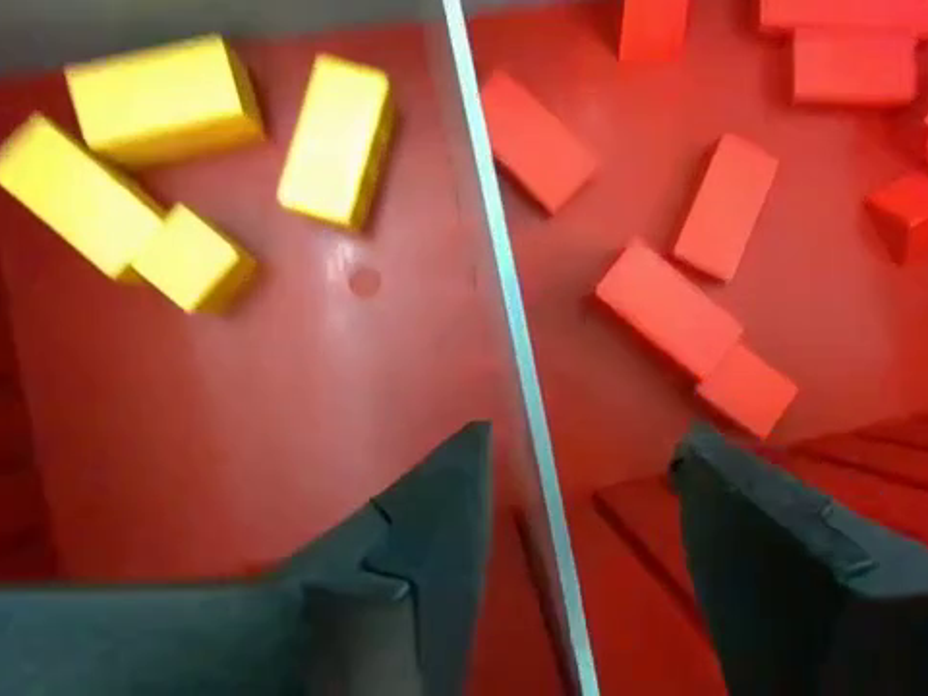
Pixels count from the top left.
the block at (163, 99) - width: 4 centimetres.
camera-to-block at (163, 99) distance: 24 centimetres.
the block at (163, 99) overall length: 6 centimetres.
